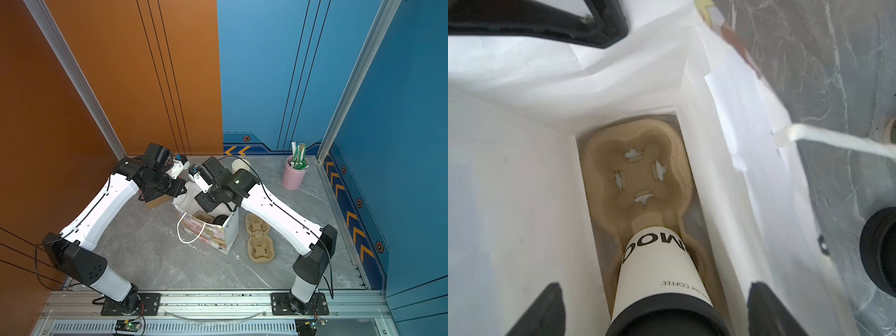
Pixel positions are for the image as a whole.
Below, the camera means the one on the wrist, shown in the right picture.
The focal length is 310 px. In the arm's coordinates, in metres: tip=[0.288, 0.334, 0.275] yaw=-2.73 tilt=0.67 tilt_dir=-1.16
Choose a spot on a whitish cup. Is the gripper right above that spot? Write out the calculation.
Whitish cup: pixel (665, 276)
Where the gripper would land: (658, 229)
Error right in the image ≈ 0.004 m
Error up in the image ≈ -0.023 m
Image right, in the arm's axes = (cos(yaw), sin(yaw)) = (cos(-2.73), sin(-2.73)) = (-0.916, -0.400)
Image up, in the arm's axes = (-sin(yaw), cos(yaw)) = (0.400, -0.916)
Move = error right × image right + error up × image up = 0.004 × (-0.916, -0.400) + (-0.023) × (0.400, -0.916) = (-0.013, 0.019) m
New position = tip + move = (0.288, 0.334) + (-0.013, 0.019) = (0.275, 0.353) m
Length of the move = √((-0.013)² + 0.019²) = 0.023 m
Lined up (within 0.02 m)? 0.023 ≥ 0.02, so no
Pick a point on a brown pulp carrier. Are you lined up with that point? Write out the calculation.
Brown pulp carrier: pixel (637, 173)
Where the gripper would land: (658, 229)
Error right in the image ≈ -0.025 m
Error up in the image ≈ 0.050 m
Image right, in the arm's axes = (cos(yaw), sin(yaw)) = (cos(-2.73), sin(-2.73)) = (-0.916, -0.400)
Image up, in the arm's axes = (-sin(yaw), cos(yaw)) = (0.400, -0.916)
Move = error right × image right + error up × image up = -0.025 × (-0.916, -0.400) + 0.050 × (0.400, -0.916) = (0.043, -0.036) m
New position = tip + move = (0.288, 0.334) + (0.043, -0.036) = (0.331, 0.298) m
Length of the move = √(0.043² + (-0.036)²) = 0.056 m
Lined up (within 0.02 m)? 0.056 ≥ 0.02, so no
